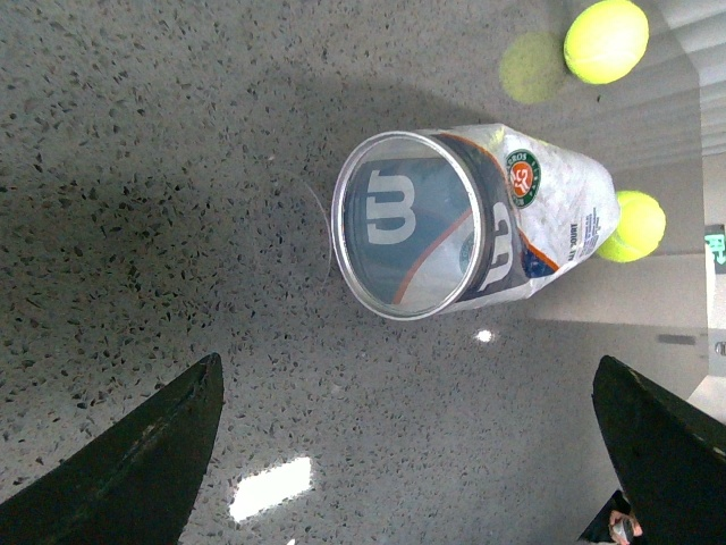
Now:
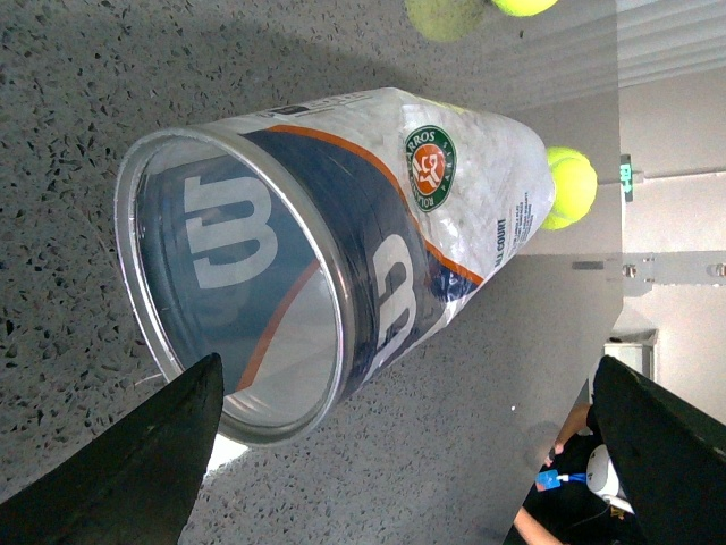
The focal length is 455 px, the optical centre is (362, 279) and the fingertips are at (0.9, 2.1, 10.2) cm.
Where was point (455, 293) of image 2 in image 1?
[536, 272]
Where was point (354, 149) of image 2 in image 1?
[484, 151]
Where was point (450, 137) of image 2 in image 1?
[537, 159]
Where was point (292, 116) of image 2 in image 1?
[447, 130]
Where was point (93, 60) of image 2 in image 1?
[329, 102]
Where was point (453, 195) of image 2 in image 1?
[537, 200]
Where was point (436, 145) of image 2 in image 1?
[527, 163]
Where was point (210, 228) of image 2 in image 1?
[379, 205]
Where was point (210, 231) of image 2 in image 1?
[379, 206]
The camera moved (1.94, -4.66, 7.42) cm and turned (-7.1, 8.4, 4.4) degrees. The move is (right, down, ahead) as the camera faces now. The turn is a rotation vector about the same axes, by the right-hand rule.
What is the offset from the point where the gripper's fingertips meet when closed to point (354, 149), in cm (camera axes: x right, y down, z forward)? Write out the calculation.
Same point in image 1: (484, 151)
Lens distortion: small
With the camera's turn undone = (484, 151) rotated by (7.1, -8.4, -4.4) degrees = (406, 85)
Parallax in y = 85 - 149 = -64 px
Pixels from centre = 85 - 279 = -194 px
Depth = (focal length * move down - pixels from centre * move ahead) / parallax = (455 * (-4.66) - (-194) * 7.42) / (-64) = (-2120.3 - (-1439.48)) / (-64) = -680.82 / (-64) = 10.6 cm
Right of the camera = (x - centre x) * depth / focal length = (354 - 362) * 10.6 / 455 = -0.2 cm
Down from the camera = (y - centre y) * depth / focal length = (149 - 279) * 10.6 / 455 = -3.0 cm
Offset = (right, down, depth) - fingertips = (-0.2, -3.0, 10.6) - (0.9, 2.1, 10.2) = (-1.1, -5.1, 0.4) cm
Between the fingers? no
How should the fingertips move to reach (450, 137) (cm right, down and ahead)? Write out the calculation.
Same point in image 1: (537, 159)
Lens distortion: small
With the camera's turn undone = (537, 159) rotated by (7.1, -8.4, -4.4) degrees = (458, 92)
Parallax in y = 92 - 137 = -45 px
Pixels from centre = 92 - 279 = -187 px
Depth = (focal length * move down - pixels from centre * move ahead) / parallax = (455 * (-4.66) - (-187) * 7.42) / (-45) = (-2120.3 - (-1387.54)) / (-45) = -732.76 / (-45) = 16.3 cm
Right of the camera = (x - centre x) * depth / focal length = (450 - 362) * 16.3 / 455 = 3.2 cm
Down from the camera = (y - centre y) * depth / focal length = (137 - 279) * 16.3 / 455 = -5.1 cm
Offset = (right, down, depth) - fingertips = (3.2, -5.1, 16.3) - (0.9, 2.1, 10.2) = (2.3, -7.2, 6.1) cm
Between the fingers? no
